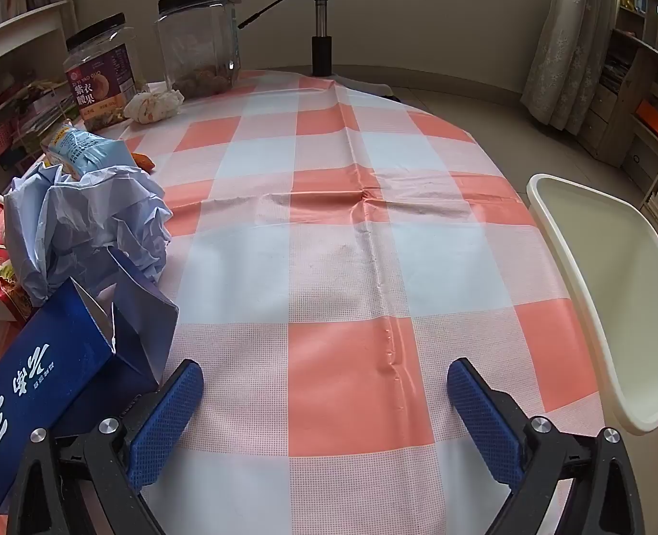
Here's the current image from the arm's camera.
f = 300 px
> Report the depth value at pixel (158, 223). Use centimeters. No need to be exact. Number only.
13
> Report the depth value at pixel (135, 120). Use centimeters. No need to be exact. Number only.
27
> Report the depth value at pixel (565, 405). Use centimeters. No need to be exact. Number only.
9
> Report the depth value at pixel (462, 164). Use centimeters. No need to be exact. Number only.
20
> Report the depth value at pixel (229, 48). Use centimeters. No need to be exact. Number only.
29
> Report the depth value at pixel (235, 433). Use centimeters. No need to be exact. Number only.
9
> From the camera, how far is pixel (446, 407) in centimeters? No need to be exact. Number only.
10
